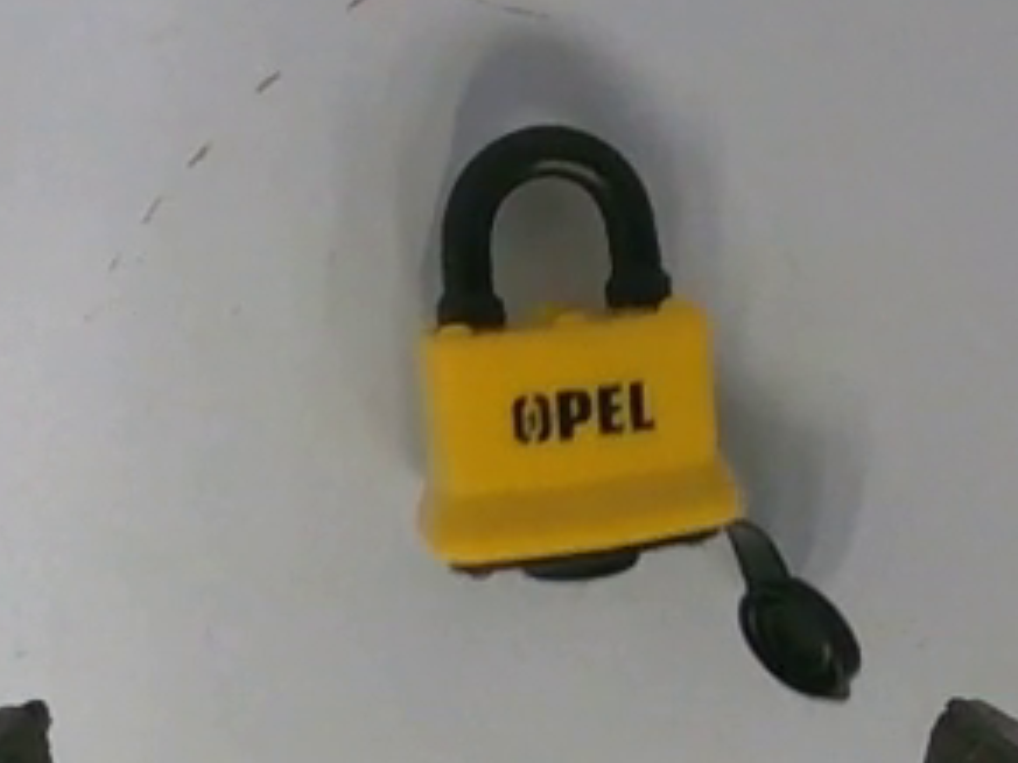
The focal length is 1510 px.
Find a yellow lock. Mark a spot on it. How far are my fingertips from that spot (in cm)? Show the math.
Where the fingertips would meet: pixel (484, 748), depth ≈ 14.9 cm
Yellow lock: pixel (578, 467), depth ≈ 22.6 cm
Forward = object depth - fingertip depth = 22.6 - 14.9 = 7.7 cm
Right of the fingertips ≈ 1.3 cm
Down from the fingertips ≈ -3.2 cm
Straight-line distance = sqrt(forward^2 + right^2 + down^2) = sqrt(7.7^2 + 1.3^2 + (-3.2)^2) = 8.4 cm
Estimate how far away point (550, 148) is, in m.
0.224
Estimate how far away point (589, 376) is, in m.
0.223
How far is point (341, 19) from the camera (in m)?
0.226
